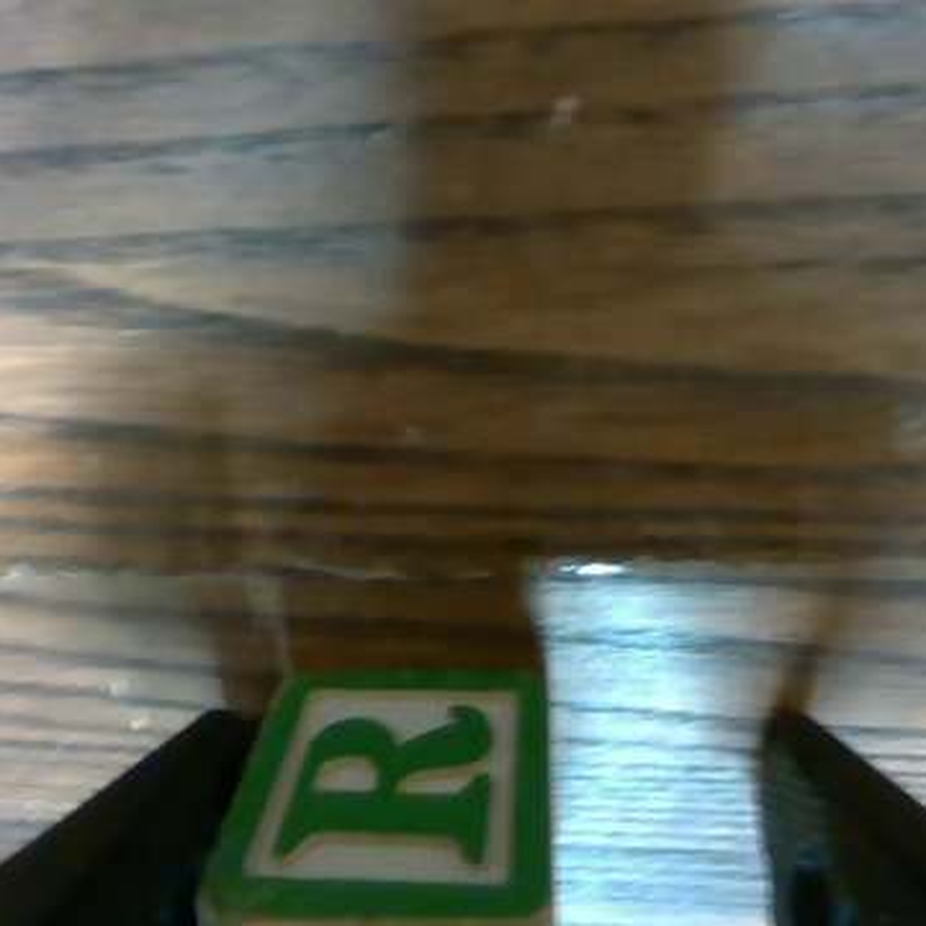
> Check the distance from my fingertips to the cube near (389, 824). No need to be exact.
2 cm
